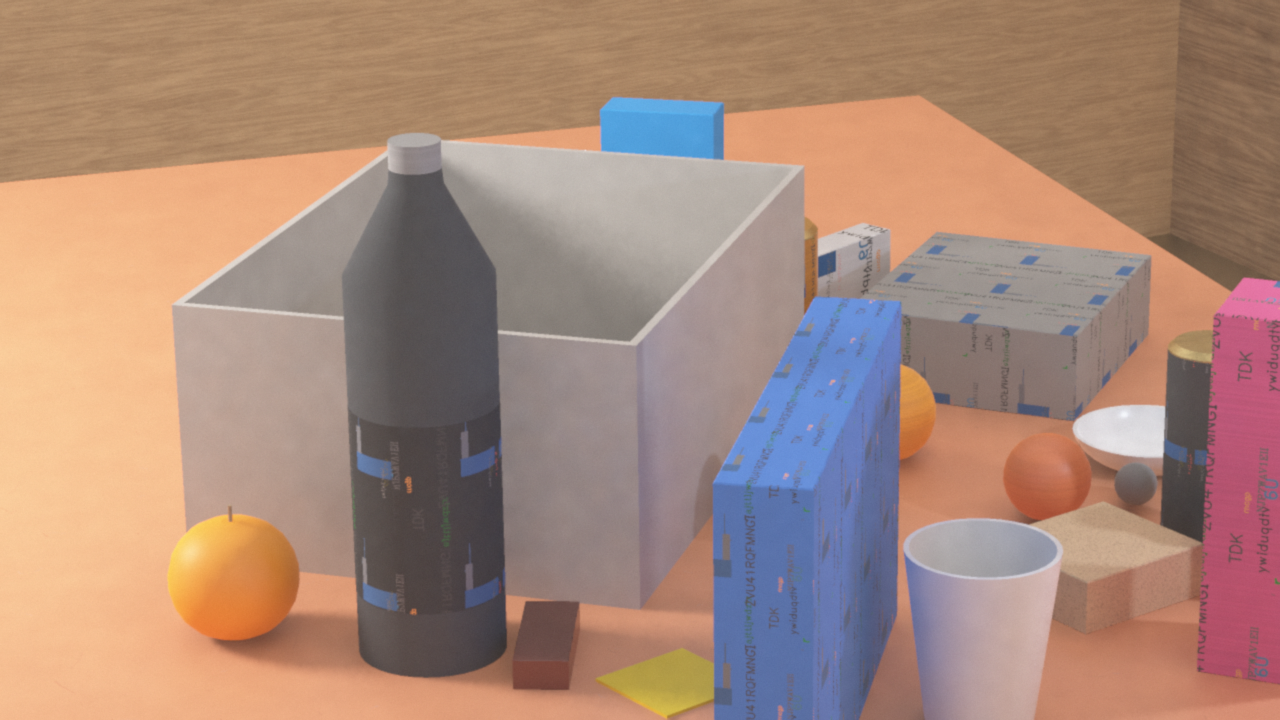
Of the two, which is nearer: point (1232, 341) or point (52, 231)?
point (1232, 341)

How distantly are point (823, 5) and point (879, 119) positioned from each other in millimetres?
2212

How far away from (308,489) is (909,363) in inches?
19.67

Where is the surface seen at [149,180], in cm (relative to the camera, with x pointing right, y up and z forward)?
(-43.6, 15.9, 287.0)

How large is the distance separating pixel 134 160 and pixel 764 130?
196.3 centimetres

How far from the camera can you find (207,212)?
9.102 ft

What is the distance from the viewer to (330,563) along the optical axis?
2018 millimetres

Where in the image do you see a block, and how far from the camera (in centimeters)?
(546, 645), 187.2 centimeters

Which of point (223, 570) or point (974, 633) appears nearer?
point (974, 633)

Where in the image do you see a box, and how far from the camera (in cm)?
[811,523], 161.1 cm

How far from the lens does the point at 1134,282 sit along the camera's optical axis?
237.4cm

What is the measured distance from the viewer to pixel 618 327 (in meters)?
2.345

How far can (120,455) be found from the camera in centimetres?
222.5

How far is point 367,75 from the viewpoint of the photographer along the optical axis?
4.892 meters

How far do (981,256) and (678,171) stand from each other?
0.870 ft

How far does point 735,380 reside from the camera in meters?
2.136

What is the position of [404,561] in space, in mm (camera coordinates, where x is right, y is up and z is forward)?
(-135, -116, 1854)

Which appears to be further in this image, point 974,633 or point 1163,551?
point 1163,551

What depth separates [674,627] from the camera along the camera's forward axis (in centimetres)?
193.9
